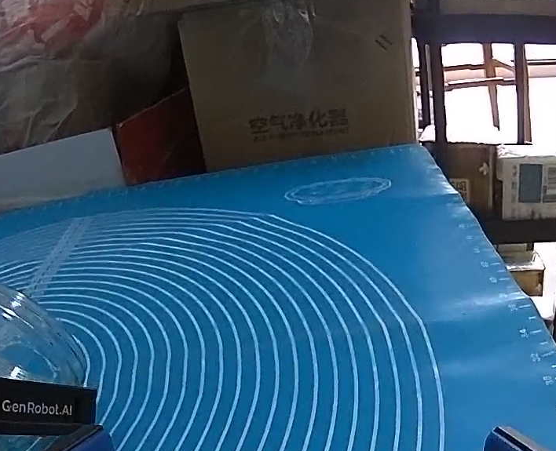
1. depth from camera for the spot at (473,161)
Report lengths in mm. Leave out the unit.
676
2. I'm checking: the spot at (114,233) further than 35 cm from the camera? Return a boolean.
True
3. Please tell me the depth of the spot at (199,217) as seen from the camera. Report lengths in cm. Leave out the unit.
49.0
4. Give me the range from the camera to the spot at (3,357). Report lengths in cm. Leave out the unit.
24.3
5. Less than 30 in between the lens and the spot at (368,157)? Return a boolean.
True
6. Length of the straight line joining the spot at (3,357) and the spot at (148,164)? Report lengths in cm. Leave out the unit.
40.8
